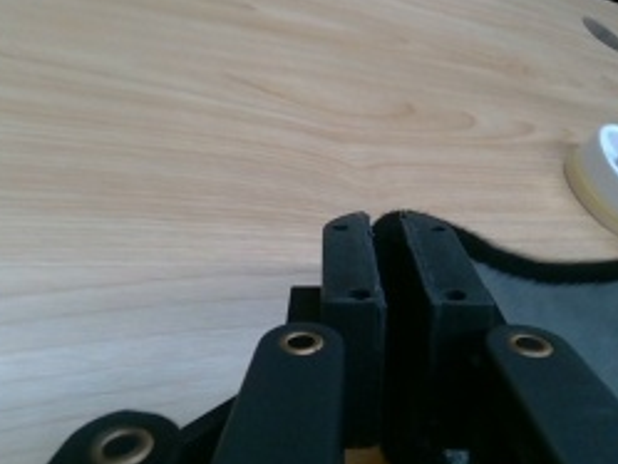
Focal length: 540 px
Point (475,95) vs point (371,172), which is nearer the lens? Closer: point (371,172)
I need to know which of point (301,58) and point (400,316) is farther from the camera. I'd go with point (301,58).
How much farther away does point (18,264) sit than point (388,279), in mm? About 51 mm.
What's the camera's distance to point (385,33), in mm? The depth is 316 mm.
